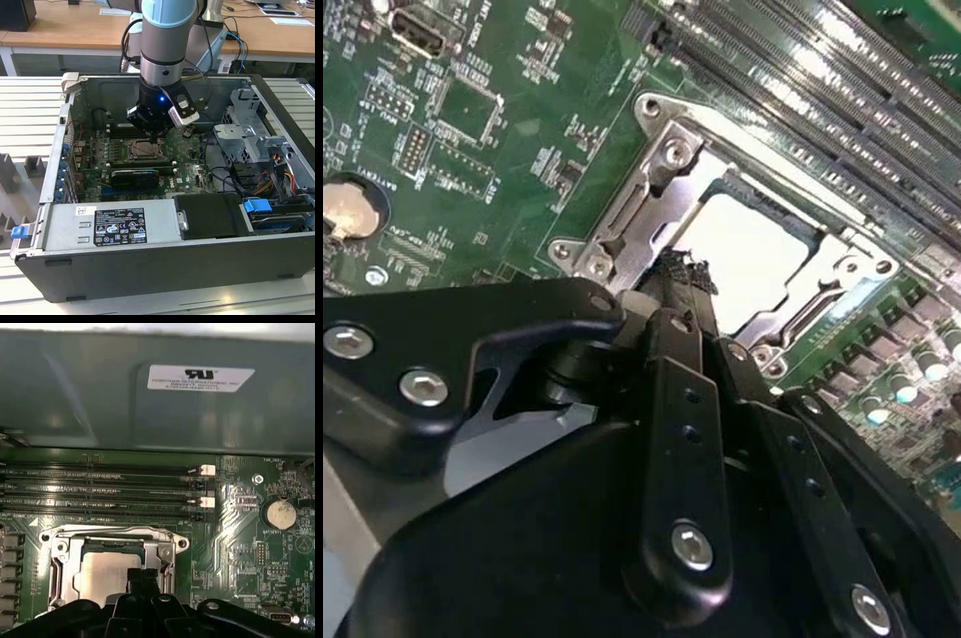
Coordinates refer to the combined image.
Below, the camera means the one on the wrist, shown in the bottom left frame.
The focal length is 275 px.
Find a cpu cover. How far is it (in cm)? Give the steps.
Position in the image: (62, 566)
Endpoints: (50, 568), (177, 554)
Size in pixels = sqrt((177 - 50)^2 + (568 - 554)^2) = 128 px
True size ≈ 8.5 cm
Depth = focal length * true size / size in pixels = 275 * 8.5 / 128 = 18.3 cm
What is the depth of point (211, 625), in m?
0.10
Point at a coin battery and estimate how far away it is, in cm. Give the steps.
Position in the image: (281, 511)
Endpoints: (270, 503), (292, 525)
Size in pixels = sqrt((292 - 270)^2 + (525 - 503)^2) = 31 px
True size ≈ 2.1 cm
Depth = focal length * true size / size in pixels = 275 * 2.1 / 31 = 18.6 cm
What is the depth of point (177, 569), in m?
0.19
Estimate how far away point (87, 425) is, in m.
0.15
